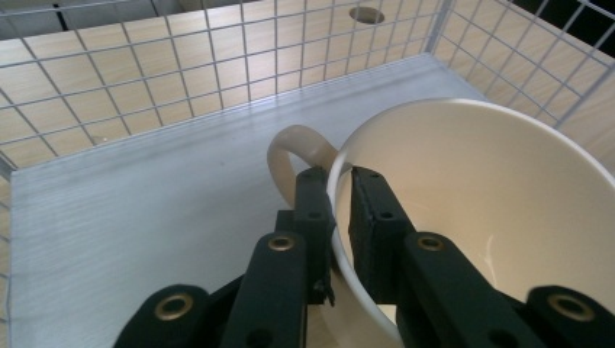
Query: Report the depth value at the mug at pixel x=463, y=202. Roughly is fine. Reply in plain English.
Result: Depth: 18 cm.
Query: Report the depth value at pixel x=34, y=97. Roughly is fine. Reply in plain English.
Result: Depth: 28 cm.
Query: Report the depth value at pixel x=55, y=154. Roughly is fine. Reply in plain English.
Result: Depth: 23 cm.
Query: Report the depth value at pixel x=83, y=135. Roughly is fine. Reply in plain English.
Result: Depth: 25 cm.
